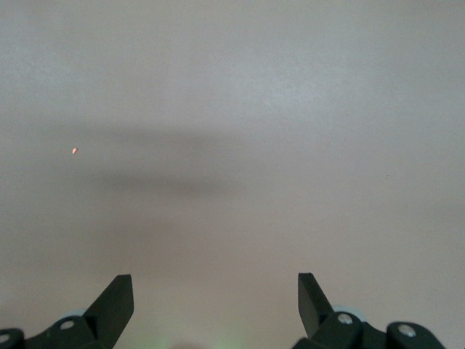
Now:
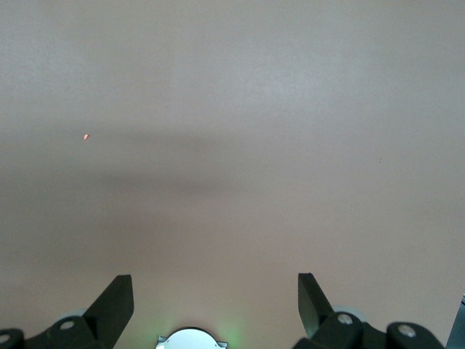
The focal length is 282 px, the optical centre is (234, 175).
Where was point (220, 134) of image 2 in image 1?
[217, 148]
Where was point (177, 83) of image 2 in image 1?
[172, 95]
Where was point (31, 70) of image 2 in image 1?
[16, 80]
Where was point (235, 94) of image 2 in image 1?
[234, 106]
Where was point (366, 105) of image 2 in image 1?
[372, 119]
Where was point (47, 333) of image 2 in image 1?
on the gripper
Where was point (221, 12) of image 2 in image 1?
[219, 20]
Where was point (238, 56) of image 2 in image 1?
[237, 66]
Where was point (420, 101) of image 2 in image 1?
[429, 114]
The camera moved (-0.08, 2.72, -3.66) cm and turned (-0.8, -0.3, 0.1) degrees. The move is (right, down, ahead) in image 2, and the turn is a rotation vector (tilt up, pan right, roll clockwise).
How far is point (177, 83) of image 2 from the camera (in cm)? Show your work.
Match in image 1: (172, 95)
Lens distortion: small
Without the rotation = (172, 95) rotated by (0.8, 0.3, -0.1) degrees = (173, 91)
Shift in y = 91 - 83 = 8 px, too small to triangulate
Depth by eye ≈ 58.1 cm
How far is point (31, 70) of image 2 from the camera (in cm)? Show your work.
Match in image 1: (16, 80)
Lens distortion: small
Without the rotation = (16, 80) rotated by (0.8, 0.3, -0.1) degrees = (17, 76)
Shift in x = 17 - 31 = -14 px
Pixels from centre = 17 - 234 = -217 px
Depth = (focal length × move right - pixels from centre × move ahead) / shift = (282 × (-0.08) - (-217) × (-3.66)) / (-14) = (-22.56 - 794.22) / (-14) = -816.78 / (-14) = 58.3 cm
